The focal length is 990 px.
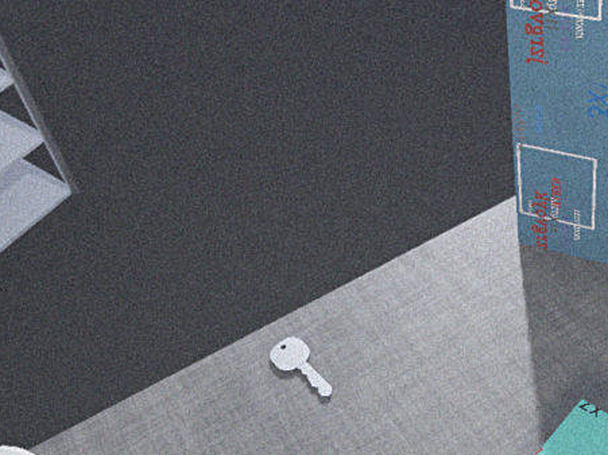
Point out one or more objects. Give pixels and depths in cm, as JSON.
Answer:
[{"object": "key", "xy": [298, 361], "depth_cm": 61.8}]

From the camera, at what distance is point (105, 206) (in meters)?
1.935

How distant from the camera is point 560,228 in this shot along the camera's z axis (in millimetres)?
622

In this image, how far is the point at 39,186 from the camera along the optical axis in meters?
2.001

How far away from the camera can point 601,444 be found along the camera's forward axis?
0.513 meters

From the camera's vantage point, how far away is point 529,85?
1.802 feet
